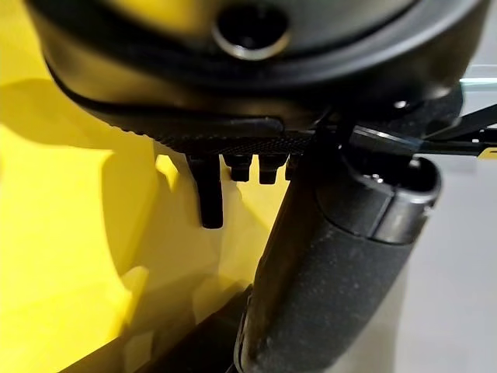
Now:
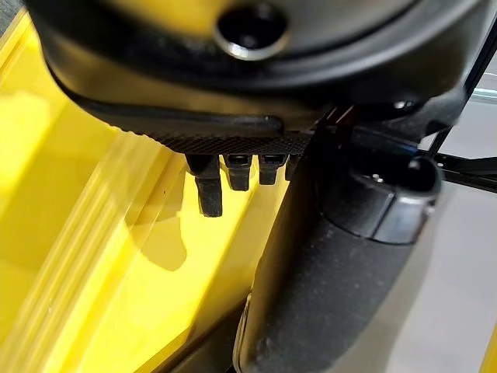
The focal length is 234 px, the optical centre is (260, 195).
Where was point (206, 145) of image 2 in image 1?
on the gripper
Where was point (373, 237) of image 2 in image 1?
on the gripper
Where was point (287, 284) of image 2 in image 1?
on the gripper
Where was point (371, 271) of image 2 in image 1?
on the gripper
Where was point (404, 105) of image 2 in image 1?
on the gripper
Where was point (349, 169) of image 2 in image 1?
on the gripper
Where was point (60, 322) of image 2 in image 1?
out of view
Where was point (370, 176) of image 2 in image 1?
on the gripper
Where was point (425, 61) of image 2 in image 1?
on the gripper
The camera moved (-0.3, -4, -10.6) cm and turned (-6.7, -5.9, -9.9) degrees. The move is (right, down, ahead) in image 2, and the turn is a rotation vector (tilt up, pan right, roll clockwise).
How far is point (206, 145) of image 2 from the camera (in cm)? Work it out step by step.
Same point in image 1: it moves with the camera, so can't triangulate
Depth by eye ≈ 8.0 cm
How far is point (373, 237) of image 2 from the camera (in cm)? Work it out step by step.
Same point in image 1: it moves with the camera, so can't triangulate
Depth by eye ≈ 5.2 cm
